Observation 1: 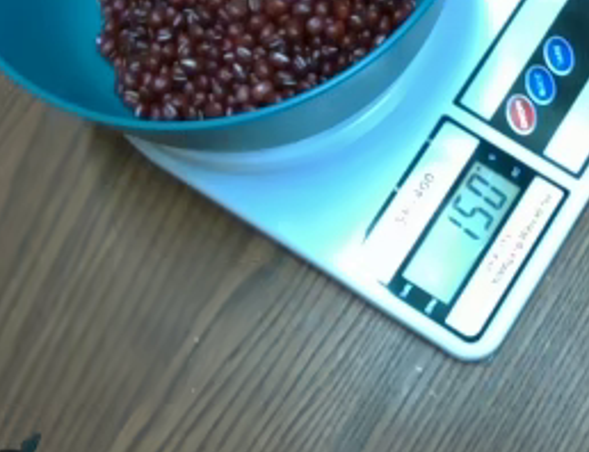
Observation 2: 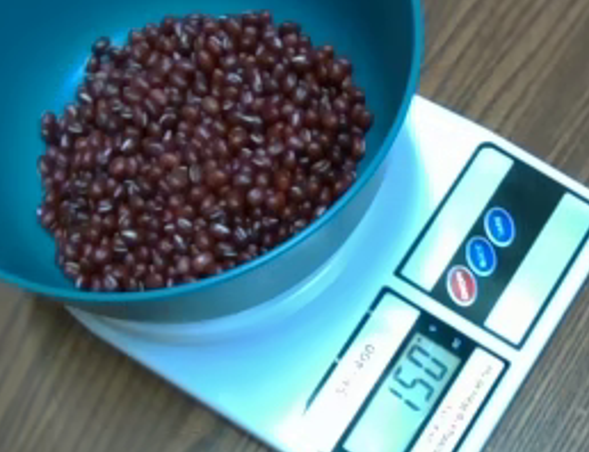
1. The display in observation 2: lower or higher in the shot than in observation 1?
lower
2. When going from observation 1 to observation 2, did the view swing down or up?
up
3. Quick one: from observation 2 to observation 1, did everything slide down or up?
up
